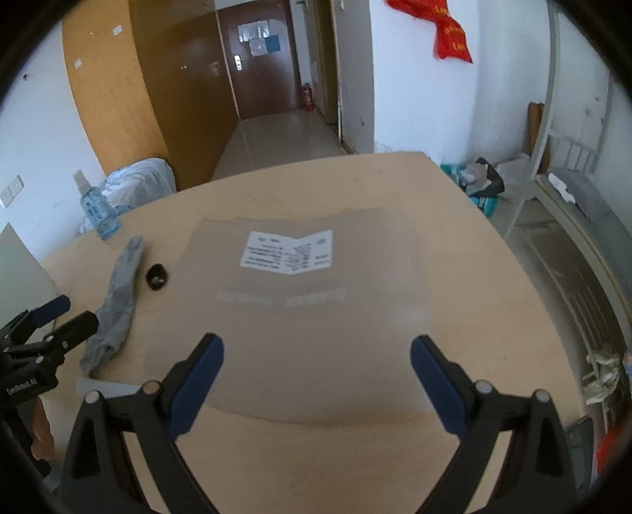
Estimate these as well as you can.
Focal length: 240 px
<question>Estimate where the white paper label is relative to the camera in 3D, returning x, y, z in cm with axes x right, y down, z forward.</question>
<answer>-2.4, -1.5, 21.0</answer>
